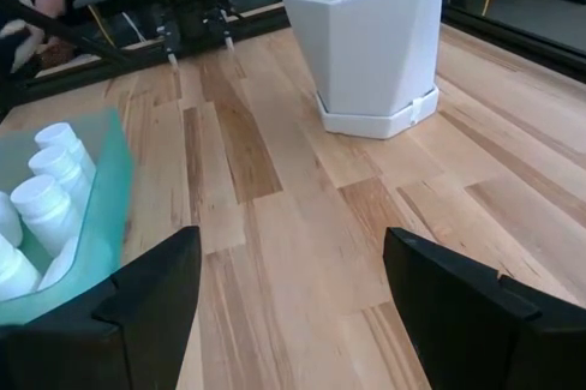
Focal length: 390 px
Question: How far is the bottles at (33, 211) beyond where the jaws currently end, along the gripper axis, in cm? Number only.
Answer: 18.1

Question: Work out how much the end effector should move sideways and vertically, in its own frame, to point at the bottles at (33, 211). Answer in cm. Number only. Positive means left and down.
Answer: (+19.3, +8.0)

